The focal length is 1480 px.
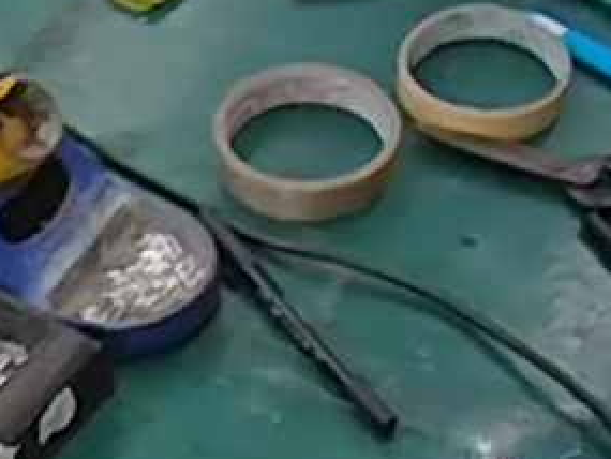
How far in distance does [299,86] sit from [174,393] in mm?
177

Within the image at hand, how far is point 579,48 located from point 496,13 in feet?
0.145

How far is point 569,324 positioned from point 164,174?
0.193 m

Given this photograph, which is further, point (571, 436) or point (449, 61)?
point (449, 61)

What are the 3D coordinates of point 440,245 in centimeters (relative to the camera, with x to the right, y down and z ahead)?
(5.9, 0.7, 64.3)

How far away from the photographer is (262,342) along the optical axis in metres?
0.606

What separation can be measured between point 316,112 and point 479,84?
0.275 ft

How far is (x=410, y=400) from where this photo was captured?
58.6cm

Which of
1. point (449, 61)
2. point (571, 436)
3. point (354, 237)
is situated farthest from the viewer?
point (449, 61)

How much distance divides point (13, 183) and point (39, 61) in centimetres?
15.5

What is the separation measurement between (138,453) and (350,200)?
15.0cm

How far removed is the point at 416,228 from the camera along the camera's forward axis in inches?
25.61

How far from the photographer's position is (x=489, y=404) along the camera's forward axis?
0.586 meters

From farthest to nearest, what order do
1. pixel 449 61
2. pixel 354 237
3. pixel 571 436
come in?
pixel 449 61, pixel 354 237, pixel 571 436

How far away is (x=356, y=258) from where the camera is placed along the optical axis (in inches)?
25.18

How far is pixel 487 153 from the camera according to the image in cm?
66.4

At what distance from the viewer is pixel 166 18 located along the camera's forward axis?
754 millimetres

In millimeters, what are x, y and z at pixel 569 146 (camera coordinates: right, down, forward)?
(126, -39, 701)

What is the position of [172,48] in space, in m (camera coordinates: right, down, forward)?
(-0.067, -0.092, 0.750)

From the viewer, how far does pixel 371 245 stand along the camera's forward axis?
0.644 meters

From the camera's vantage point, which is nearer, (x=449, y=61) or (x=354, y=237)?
(x=354, y=237)

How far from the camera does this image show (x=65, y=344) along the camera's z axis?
1.850 feet
